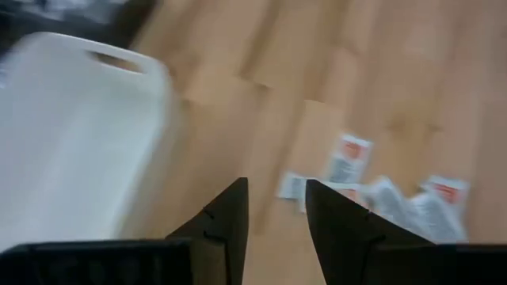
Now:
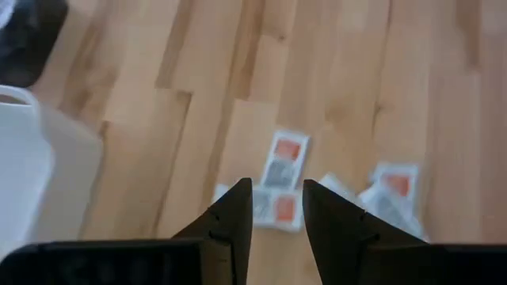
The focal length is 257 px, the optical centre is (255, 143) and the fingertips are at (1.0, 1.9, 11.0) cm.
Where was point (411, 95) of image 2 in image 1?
[463, 121]
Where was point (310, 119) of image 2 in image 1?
[373, 128]
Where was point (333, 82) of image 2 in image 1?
[396, 99]
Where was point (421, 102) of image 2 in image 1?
[472, 129]
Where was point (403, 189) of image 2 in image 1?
[451, 198]
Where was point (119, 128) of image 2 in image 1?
[200, 108]
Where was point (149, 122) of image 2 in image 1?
[228, 107]
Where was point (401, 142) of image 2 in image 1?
[450, 160]
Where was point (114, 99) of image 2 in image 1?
[197, 81]
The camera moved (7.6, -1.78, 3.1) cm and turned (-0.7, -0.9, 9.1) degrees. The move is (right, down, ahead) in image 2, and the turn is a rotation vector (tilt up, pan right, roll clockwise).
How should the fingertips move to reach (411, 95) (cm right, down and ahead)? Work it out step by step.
Same point in image 1: (463, 121)
Lens distortion: small
Without the rotation = (463, 121) rotated by (0.7, 0.9, -9.1) degrees = (464, 84)
Disparity in x = 464 - 411 = 53 px
Pixels from centre = 464 - 255 = 209 px
Depth = (focal length × move right - pixels from centre × move ahead) / disparity = (257 × 7.6 - 209 × 3.1) / 53 = (1953.2 - 647.9) / 53 = 1305.3 / 53 = 24.6 cm
Right of the camera ≈ 15.1 cm
Down from the camera ≈ -4.7 cm
From the fingertips = (right, down, depth) - fingertips = (15.1, -4.7, 24.6) - (1.0, 1.9, 11.0) = (14.1, -6.6, 13.6) cm
Between the fingers? no
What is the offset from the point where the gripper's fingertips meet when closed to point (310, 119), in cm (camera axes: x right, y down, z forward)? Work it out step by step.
Same point in image 1: (373, 128)
Lens distortion: small
Without the rotation = (373, 128) rotated by (0.7, 0.9, -9.1) degrees = (374, 106)
Disparity in x = 374 - 310 = 64 px
Pixels from centre = 374 - 255 = 119 px
Depth = (focal length × move right - pixels from centre × move ahead) / disparity = (257 × 7.6 - 119 × 3.1) / 64 = (1953.2 - 368.9) / 64 = 1584.3 / 64 = 24.8 cm
Right of the camera = (x - centre x) × depth / focal length = (310 - 255) × 24.8 / 257 = 5.3 cm
Down from the camera = (y - centre y) × depth / focal length = (119 - 143) × 24.8 / 257 = -2.3 cm
From the fingertips = (right, down, depth) - fingertips = (5.3, -2.3, 24.8) - (1.0, 1.9, 11.0) = (4.3, -4.2, 13.8) cm
Between the fingers? no
